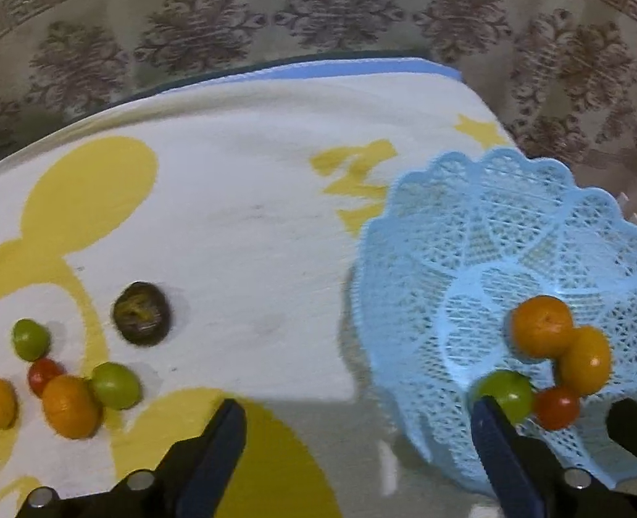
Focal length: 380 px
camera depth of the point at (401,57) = 408 millimeters
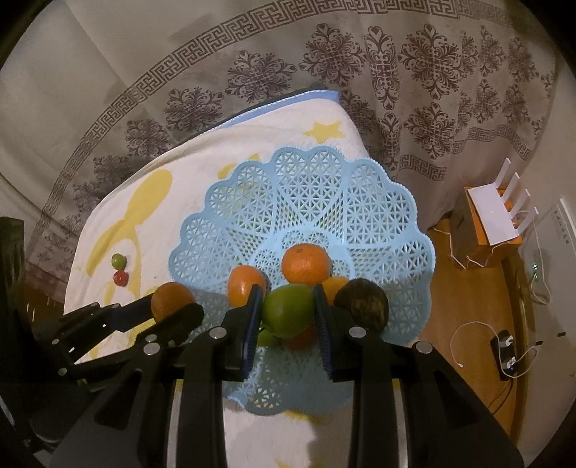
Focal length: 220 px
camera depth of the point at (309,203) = 212 millimeters
